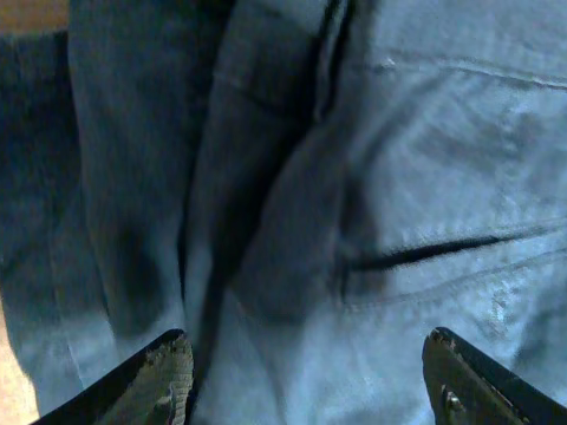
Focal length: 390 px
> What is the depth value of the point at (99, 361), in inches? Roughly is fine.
roughly 5 inches
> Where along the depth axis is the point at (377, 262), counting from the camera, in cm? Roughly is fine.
roughly 14 centimetres
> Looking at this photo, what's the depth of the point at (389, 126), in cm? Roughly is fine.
roughly 14 centimetres
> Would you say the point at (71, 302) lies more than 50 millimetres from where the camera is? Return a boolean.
true
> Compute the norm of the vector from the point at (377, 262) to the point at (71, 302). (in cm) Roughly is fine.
roughly 10 centimetres
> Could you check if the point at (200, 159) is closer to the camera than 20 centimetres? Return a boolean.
true
